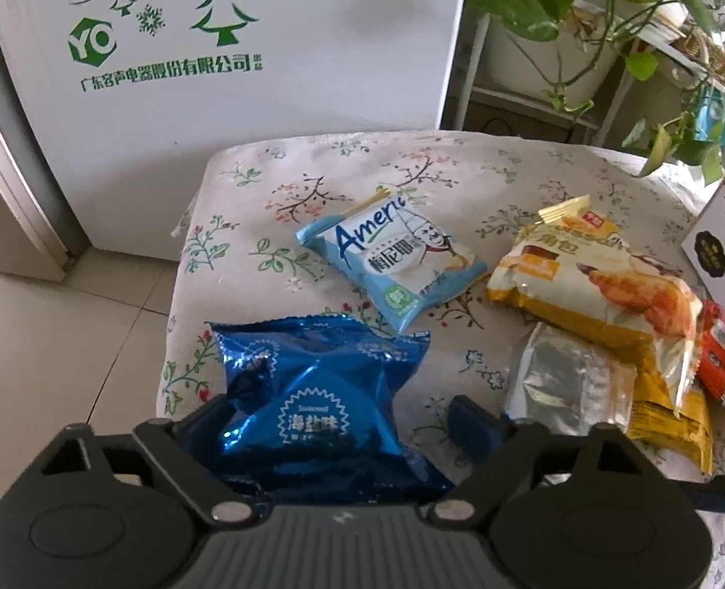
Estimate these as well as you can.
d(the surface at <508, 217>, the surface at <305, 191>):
0.14 m
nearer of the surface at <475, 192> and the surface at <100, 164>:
the surface at <475, 192>
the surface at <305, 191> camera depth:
0.25 m
